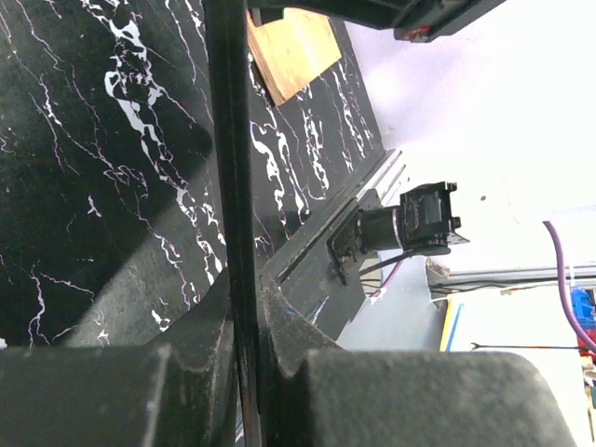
Of the spot at pixel (413,239) and the spot at pixel (404,127), which is a longer way from the camera?
the spot at pixel (404,127)

Of the spot at pixel (412,239) and the spot at pixel (530,209), which is a longer way from the camera?
the spot at pixel (412,239)

Of the spot at pixel (254,113) and the spot at pixel (186,188), which is a longer way from the camera?
the spot at pixel (254,113)

how far between the spot at pixel (412,239) and the spot at pixel (186,188)
Round it. Spell it out.
twelve inches

Please compute the straight-line distance between the spot at pixel (254,113) and the spot at pixel (413,239). Round it. Spell it out.
ten inches

need distance the spot at pixel (404,127) to the spot at pixel (530,209)
Round it. Spell it out.
sixteen inches

Distance of the spot at pixel (257,126) from camera < 8 inches?
nope

